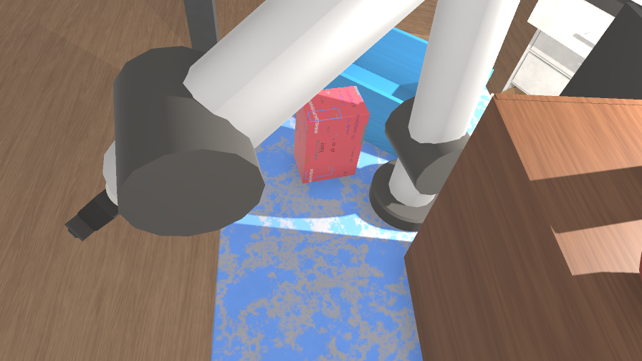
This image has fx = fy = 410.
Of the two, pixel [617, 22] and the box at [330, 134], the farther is pixel [617, 22].
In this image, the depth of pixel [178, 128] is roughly 26.4 centimetres.
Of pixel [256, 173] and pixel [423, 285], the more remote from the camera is pixel [423, 285].
